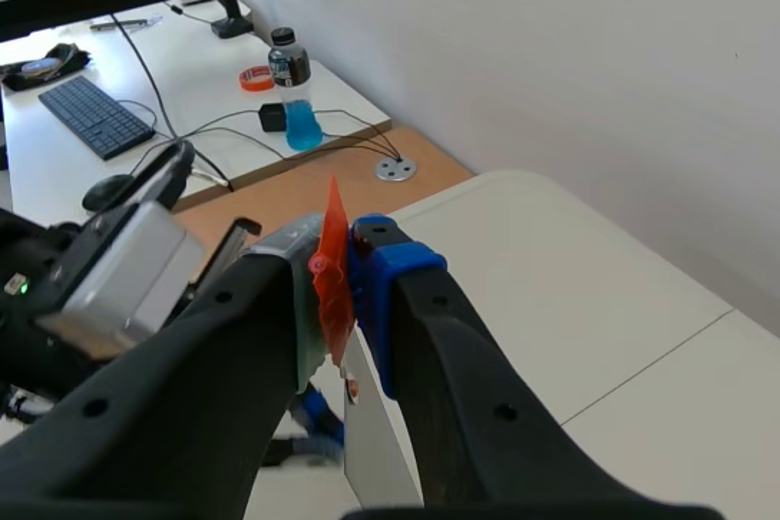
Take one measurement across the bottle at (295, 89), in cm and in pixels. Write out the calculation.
Real size ~ 22.5 cm
Edges: (281, 29), (309, 147)
Size in the image = sqrt((309 - 281)**2 + (147 - 29)**2) = 121 px
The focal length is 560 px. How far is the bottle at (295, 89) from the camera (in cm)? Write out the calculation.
Distance = focal length * real size / size in the image = 560 * 22.5 / 121 = 104.1 cm
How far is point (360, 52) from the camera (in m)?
1.188
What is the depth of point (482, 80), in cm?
87.1
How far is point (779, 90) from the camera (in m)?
0.502
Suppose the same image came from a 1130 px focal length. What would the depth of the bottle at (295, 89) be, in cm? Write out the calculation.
Distance = focal length * real size / size in the image = 1130 * 22.5 / 121 = 210.1 cm
